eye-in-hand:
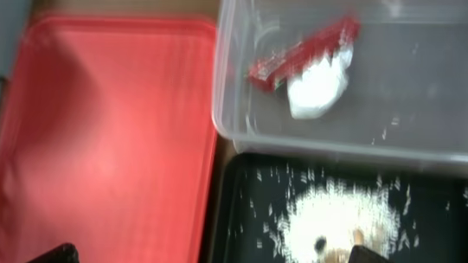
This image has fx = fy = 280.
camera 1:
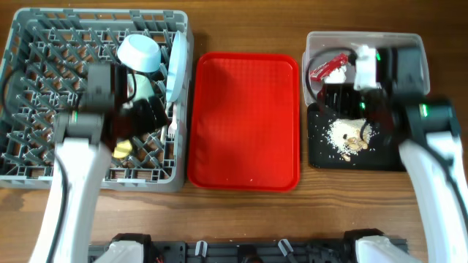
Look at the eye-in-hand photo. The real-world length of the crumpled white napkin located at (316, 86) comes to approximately 0.08m.
